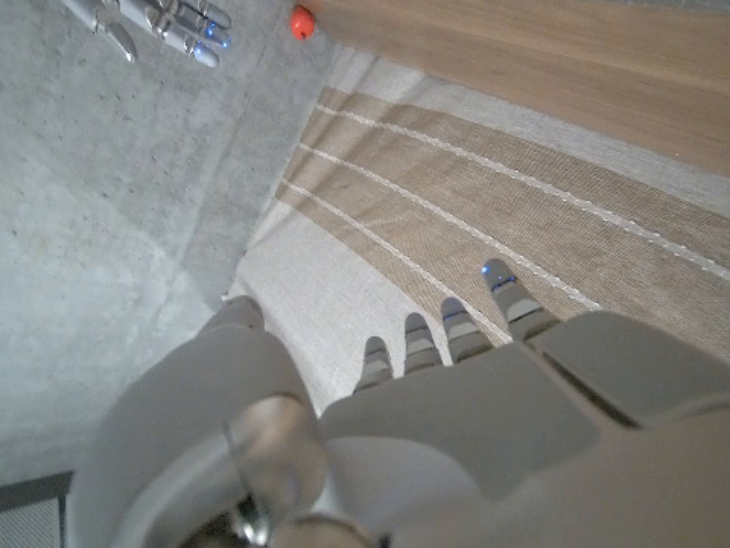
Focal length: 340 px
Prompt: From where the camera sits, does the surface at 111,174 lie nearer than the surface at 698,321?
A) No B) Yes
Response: A

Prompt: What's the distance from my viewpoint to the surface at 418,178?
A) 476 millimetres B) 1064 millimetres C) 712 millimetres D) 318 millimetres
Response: C

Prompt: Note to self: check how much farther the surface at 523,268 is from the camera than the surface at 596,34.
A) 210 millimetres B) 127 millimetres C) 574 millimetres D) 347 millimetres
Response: A

